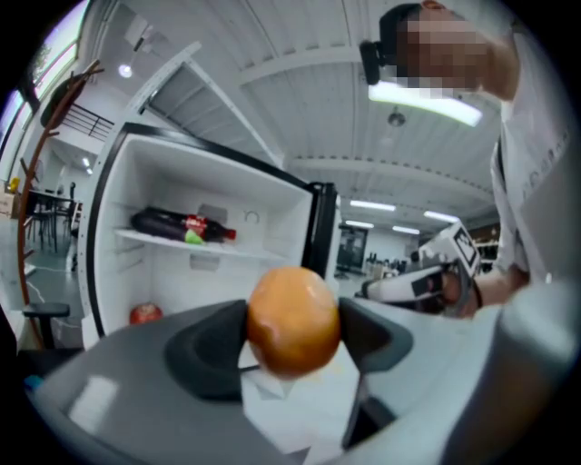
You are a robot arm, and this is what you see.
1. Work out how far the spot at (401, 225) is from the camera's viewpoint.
Its depth is about 4.62m.
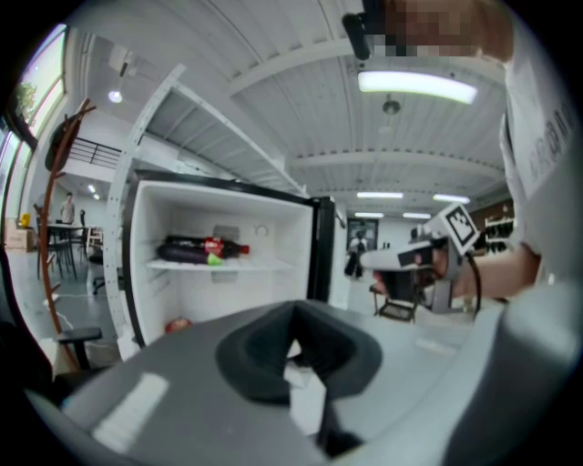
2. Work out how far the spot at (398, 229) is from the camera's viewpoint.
Its depth is about 4.84m.
